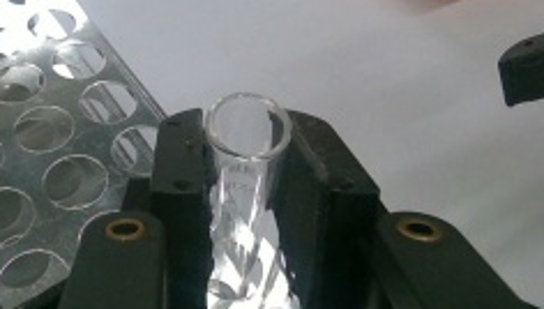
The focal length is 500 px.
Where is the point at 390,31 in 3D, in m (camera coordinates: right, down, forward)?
(0.073, -0.079, 0.333)

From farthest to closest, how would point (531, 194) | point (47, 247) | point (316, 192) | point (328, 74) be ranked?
point (328, 74) > point (531, 194) > point (47, 247) > point (316, 192)

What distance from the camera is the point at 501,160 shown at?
283 mm

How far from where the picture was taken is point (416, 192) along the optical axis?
0.850 ft

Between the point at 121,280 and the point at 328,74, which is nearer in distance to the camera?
the point at 121,280

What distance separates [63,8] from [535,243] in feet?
0.77

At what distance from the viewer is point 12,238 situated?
0.13m

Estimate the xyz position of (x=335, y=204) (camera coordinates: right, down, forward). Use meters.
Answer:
(0.010, 0.008, 0.082)

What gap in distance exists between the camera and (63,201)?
13.7cm

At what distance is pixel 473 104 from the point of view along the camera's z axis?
1.000 feet

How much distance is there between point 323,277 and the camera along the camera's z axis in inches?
3.36

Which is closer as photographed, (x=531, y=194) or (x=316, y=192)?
(x=316, y=192)

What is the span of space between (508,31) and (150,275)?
1.147ft

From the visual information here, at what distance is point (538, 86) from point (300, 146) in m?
0.14

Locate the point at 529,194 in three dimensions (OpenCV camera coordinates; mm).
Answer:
(125, 20, 272)

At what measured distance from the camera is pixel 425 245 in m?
0.07

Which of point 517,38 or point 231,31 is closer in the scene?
point 231,31

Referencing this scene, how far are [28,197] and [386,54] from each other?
24.1 cm

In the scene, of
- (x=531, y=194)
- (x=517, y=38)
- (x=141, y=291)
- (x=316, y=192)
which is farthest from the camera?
(x=517, y=38)

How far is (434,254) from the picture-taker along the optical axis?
0.07m

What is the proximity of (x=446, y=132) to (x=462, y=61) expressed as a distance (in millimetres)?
64

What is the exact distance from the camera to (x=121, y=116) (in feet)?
0.52
